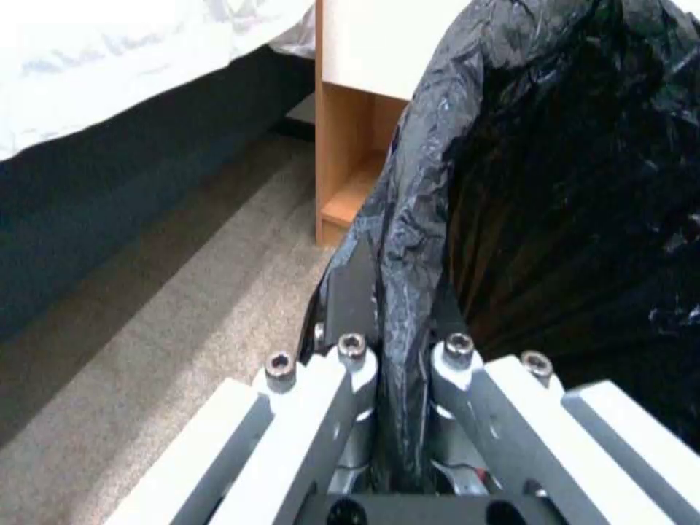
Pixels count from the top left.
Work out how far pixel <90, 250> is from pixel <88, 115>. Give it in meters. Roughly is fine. 0.14 metres
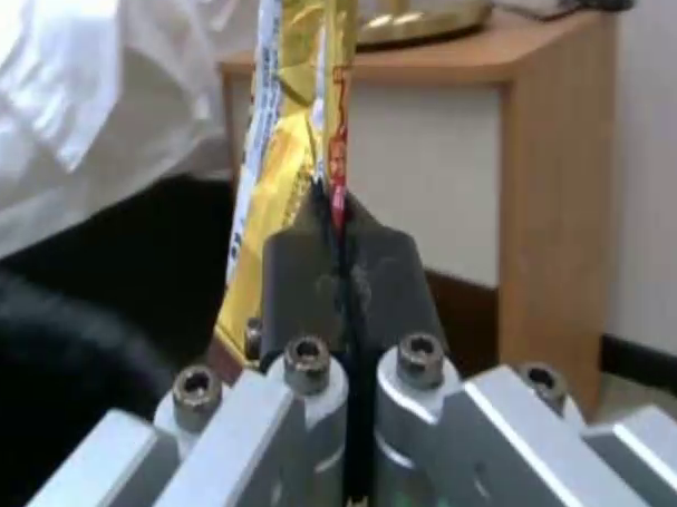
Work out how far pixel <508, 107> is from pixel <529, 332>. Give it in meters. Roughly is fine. 0.19 metres
